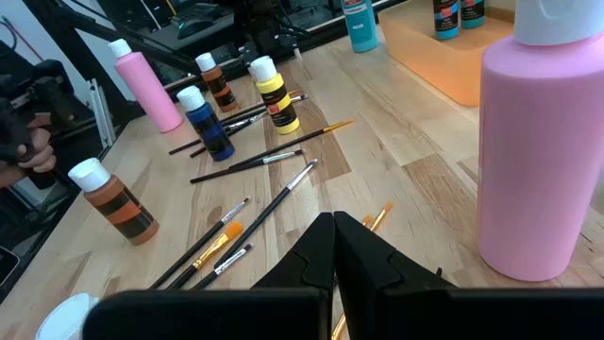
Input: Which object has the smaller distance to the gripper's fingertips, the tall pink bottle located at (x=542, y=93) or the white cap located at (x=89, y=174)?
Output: the tall pink bottle
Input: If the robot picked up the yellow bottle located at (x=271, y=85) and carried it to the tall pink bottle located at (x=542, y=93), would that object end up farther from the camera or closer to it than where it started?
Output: closer
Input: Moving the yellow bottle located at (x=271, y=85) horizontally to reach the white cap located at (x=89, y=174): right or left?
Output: left
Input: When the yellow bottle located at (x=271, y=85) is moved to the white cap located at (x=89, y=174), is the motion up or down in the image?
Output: down
